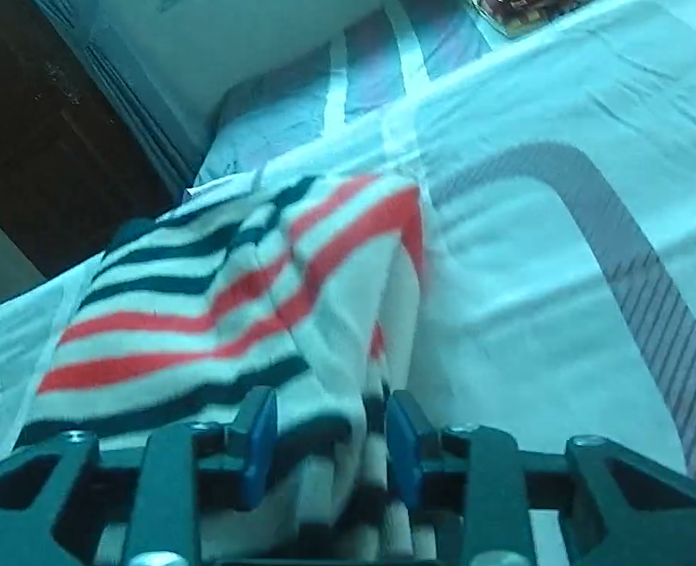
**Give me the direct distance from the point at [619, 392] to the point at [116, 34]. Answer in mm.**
About 1817 mm apart.

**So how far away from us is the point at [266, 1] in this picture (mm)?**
It's roughly 1647 mm from the lens.

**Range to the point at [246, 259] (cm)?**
The point at [246, 259] sits about 25.3 cm away.

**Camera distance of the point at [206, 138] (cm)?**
It's about 179.8 cm away.

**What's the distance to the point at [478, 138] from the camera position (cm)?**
Its depth is about 34.0 cm.

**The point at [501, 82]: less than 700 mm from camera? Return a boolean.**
True

